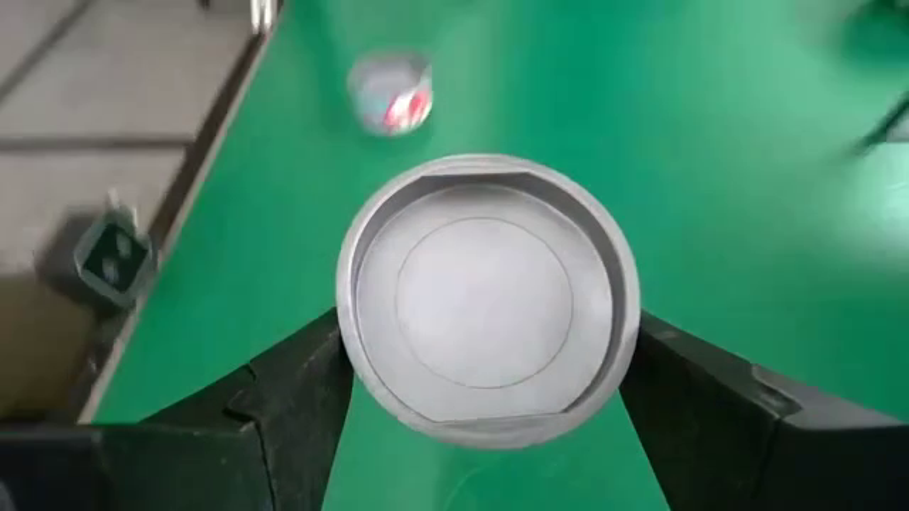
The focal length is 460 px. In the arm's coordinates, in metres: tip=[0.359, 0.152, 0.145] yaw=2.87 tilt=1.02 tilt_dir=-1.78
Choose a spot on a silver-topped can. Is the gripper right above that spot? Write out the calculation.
Silver-topped can: pixel (486, 295)
Where the gripper would land: (497, 335)
Gap right in the image ≈ -0.003 m
Gap up in the image ≈ 0.002 m
Image right, in the arm's axes = (cos(yaw), sin(yaw)) = (cos(2.87), sin(2.87)) = (-0.963, 0.268)
Image up, in the arm's axes = (-sin(yaw), cos(yaw)) = (-0.268, -0.963)
Move = gap right × image right + gap up × image up = -0.003 × (-0.963, 0.268) + 0.002 × (-0.268, -0.963) = (0.002, -0.003) m
Goal = tip + move = (0.359, 0.152) + (0.002, -0.003) = (0.361, 0.149) m
Length of the move = √(0.002² + (-0.003)²) = 0.004 m
Lined up (within 0.02 m)? 0.004 < 0.02, so yes
